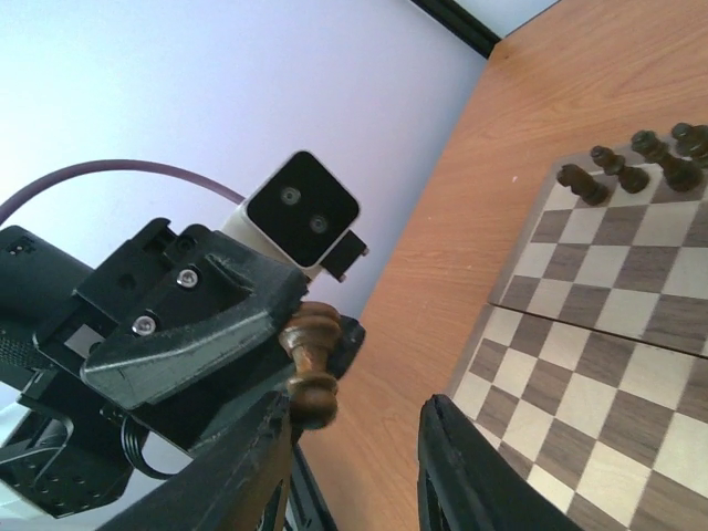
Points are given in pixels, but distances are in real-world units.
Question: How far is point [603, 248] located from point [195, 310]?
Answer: around 10in

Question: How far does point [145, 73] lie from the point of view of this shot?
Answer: around 24in

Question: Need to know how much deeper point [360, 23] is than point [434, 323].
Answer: around 9in

